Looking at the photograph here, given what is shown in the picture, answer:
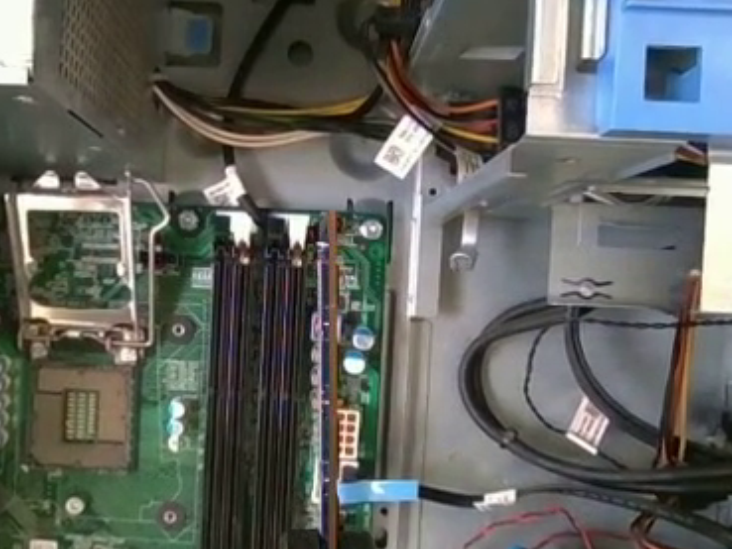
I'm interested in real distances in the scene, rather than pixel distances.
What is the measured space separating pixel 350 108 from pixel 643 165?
0.479 ft

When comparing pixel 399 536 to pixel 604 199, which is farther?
pixel 399 536

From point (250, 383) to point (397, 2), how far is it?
150 mm

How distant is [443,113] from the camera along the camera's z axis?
28.9cm

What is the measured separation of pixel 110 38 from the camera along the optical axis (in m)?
0.23

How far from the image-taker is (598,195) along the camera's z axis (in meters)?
0.28

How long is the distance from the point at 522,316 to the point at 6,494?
8.64 inches

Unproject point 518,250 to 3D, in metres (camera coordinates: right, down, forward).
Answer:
(0.061, -0.009, 0.330)

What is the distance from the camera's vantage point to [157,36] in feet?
0.97

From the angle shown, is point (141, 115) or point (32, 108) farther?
point (141, 115)

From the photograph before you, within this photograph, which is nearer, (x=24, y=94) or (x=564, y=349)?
(x=24, y=94)

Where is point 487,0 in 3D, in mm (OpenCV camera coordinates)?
(31, -72, 214)

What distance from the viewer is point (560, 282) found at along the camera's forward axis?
274mm

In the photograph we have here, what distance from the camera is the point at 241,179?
0.32 meters

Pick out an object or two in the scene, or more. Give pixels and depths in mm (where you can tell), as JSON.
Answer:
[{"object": "ram", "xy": [328, 395]}, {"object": "processor socket", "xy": [78, 328], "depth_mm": 297}]

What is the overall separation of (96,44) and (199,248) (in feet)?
0.36

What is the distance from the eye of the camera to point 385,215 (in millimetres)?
319

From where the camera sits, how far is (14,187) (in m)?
0.30
